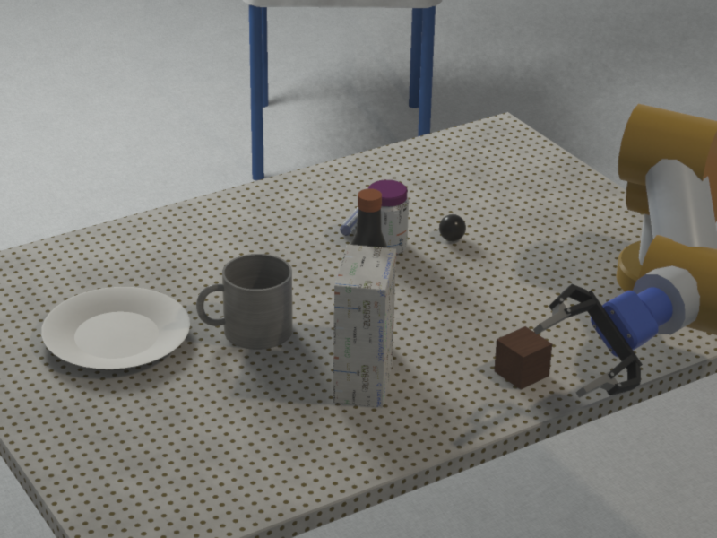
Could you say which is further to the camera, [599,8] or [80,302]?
[599,8]

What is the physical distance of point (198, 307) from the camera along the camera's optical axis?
216.6 cm

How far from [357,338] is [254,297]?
180mm

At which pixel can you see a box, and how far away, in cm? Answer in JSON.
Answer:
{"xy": [364, 325], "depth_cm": 201.2}

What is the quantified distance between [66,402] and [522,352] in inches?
22.68

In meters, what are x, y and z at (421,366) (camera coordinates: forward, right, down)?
(2.152, 0.082, 0.126)

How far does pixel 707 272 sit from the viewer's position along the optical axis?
6.641 ft

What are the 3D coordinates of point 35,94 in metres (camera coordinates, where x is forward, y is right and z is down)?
(4.180, -0.817, -0.441)

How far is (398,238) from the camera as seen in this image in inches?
93.15

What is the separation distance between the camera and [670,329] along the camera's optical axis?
2034 millimetres

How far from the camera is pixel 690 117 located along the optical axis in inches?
84.27

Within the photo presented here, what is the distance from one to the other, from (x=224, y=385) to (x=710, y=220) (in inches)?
25.59

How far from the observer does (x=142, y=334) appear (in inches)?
86.45

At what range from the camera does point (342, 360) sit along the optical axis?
2045 mm

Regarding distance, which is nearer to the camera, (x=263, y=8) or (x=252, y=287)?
(x=252, y=287)

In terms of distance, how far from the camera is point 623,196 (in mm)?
2544

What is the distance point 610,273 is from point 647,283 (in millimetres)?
318

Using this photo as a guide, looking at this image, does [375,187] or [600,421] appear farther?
[600,421]

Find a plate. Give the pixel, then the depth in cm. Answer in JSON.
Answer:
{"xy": [116, 327], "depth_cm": 220.9}
